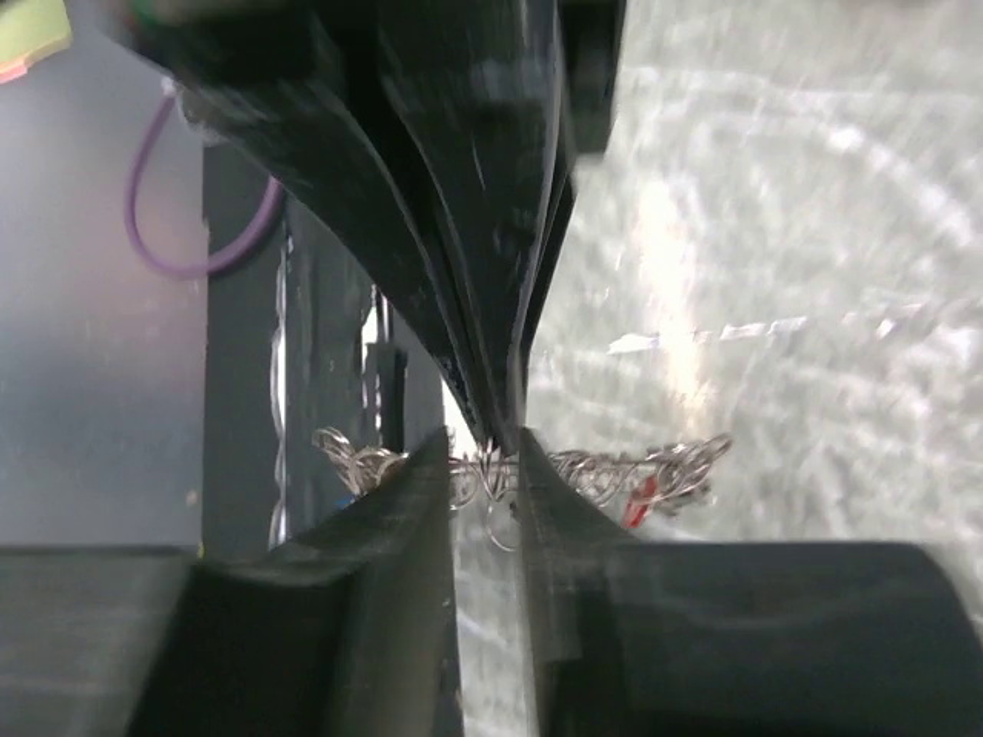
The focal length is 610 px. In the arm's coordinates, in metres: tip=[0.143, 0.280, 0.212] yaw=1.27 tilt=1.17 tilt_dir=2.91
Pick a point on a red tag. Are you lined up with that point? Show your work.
Red tag: at (639, 502)
Spot straight below the gripper: (492, 449)
Offset right in the image ≈ 0.047 m
Offset up in the image ≈ -0.002 m
Image right, in the arm's axes = (cos(yaw), sin(yaw)) = (cos(1.27), sin(1.27)) = (0.296, 0.955)
Image up, in the arm's axes = (-sin(yaw), cos(yaw)) = (-0.955, 0.296)
Move = offset right × image right + offset up × image up = 0.047 × (0.296, 0.955) + (-0.002) × (-0.955, 0.296) = (0.016, 0.044) m
Goal = tip + move = (0.143, 0.280) + (0.016, 0.044) = (0.159, 0.324) m
Length of the move = √(0.016² + 0.044²) = 0.047 m
Lined up (within 0.02 m)? 0.047 ≥ 0.02, so no
